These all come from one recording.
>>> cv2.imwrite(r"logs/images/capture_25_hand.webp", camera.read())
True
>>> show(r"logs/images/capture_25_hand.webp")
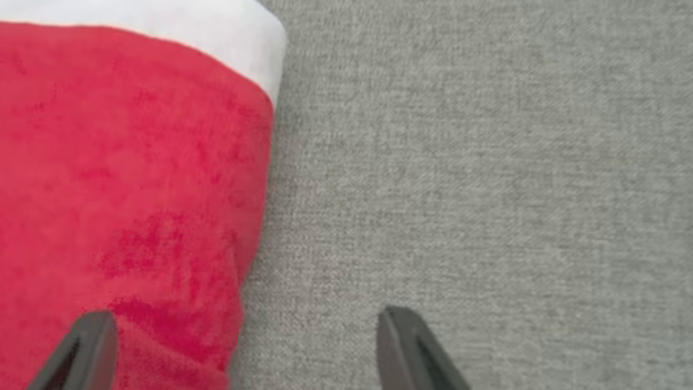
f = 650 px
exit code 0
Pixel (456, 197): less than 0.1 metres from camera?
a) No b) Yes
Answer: a
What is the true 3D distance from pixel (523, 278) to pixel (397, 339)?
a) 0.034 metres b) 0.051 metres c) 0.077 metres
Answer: b
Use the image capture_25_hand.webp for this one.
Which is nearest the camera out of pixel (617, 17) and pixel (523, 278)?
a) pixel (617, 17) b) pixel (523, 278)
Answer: b
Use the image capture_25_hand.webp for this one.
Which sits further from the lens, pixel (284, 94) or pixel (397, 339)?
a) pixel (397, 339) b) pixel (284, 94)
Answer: b
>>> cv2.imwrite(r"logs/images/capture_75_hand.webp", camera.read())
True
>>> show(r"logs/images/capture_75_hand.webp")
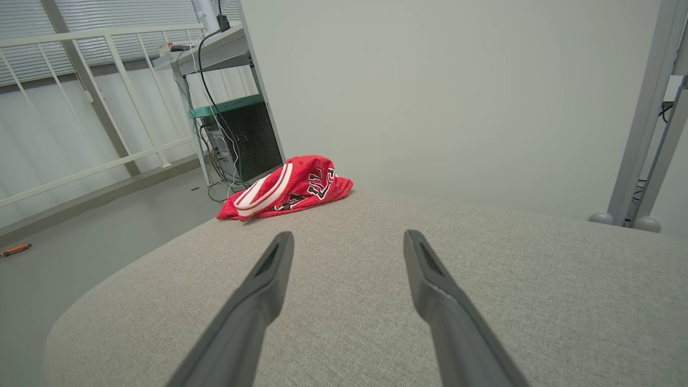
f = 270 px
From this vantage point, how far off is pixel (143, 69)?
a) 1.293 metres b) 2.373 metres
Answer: b
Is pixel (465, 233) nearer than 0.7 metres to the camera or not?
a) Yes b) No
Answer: a
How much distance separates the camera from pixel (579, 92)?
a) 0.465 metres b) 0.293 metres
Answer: a
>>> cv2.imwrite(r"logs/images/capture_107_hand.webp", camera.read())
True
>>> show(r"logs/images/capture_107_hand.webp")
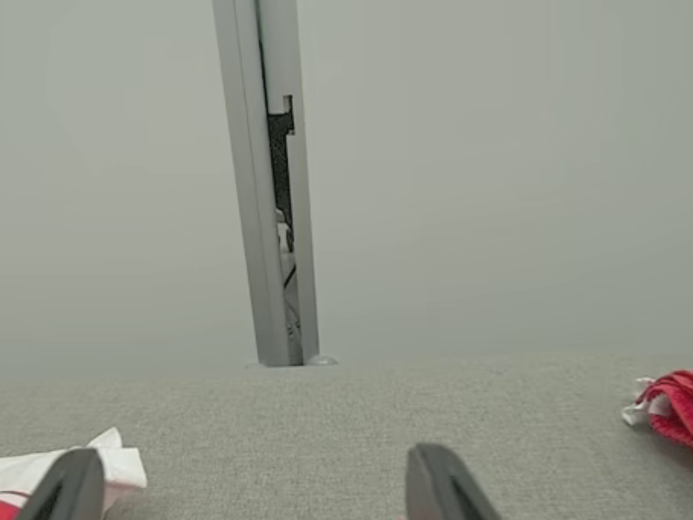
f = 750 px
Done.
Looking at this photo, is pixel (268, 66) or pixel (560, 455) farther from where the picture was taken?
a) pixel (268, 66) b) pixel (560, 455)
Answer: a
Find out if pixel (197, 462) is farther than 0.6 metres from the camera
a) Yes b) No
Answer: b
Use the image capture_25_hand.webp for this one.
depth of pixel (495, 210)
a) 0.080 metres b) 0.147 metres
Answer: b
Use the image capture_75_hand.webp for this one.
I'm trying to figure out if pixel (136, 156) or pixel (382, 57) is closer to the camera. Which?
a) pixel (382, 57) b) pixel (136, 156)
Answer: a
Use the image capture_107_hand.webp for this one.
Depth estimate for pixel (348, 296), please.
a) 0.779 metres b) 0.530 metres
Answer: a
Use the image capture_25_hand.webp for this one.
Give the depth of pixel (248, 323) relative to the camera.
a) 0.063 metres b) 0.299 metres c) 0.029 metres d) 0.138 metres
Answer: d
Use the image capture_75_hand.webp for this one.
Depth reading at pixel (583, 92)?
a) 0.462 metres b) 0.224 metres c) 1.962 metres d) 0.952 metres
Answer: a
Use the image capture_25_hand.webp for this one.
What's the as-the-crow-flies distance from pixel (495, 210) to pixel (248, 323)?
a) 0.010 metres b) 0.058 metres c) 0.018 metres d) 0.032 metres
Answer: b
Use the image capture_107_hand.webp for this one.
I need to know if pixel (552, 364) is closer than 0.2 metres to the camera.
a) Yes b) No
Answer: b
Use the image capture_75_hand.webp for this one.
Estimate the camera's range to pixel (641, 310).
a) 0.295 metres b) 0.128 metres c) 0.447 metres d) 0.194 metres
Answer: d
